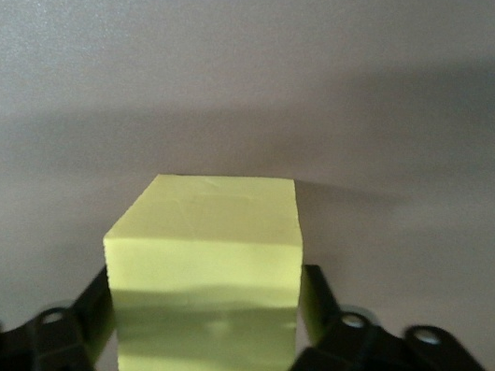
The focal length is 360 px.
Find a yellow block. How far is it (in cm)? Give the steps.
Pixel: (203, 254)
Edge pixels: (108, 272), (300, 272)
Apparent size = 300 − 108 = 192 px
Physical size ≈ 6.1 cm
Distance from the camera = focal length × physical size / apparent size = 360 × 6.1 / 192 = 11.4 cm
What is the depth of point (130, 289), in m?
0.117
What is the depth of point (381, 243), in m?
0.170
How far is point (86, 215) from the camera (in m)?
0.180
